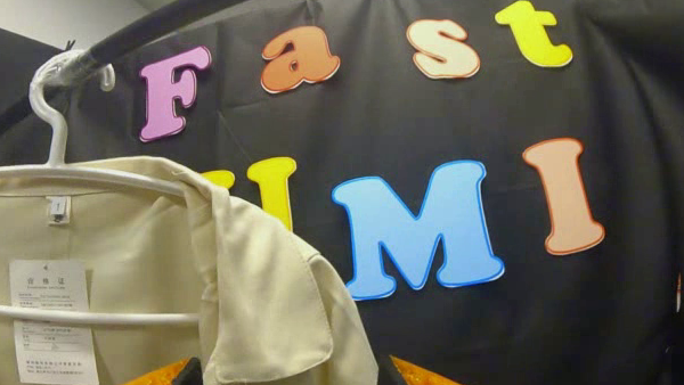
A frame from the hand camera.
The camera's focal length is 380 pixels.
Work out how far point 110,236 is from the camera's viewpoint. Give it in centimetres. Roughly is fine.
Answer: 19 centimetres
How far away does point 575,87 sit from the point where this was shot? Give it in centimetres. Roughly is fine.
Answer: 75 centimetres
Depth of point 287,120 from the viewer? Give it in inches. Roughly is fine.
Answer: 35 inches
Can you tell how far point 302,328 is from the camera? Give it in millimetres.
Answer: 186 millimetres
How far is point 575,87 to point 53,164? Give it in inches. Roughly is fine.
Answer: 39 inches
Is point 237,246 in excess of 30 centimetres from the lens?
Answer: No
